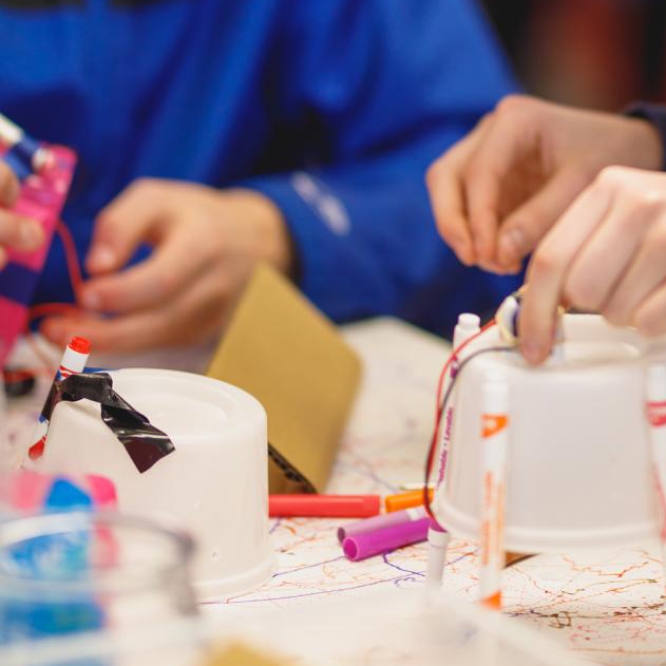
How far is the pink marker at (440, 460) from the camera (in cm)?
174.9
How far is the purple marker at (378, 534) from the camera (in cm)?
184.4
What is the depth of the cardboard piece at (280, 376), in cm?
196.8
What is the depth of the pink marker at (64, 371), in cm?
182.5
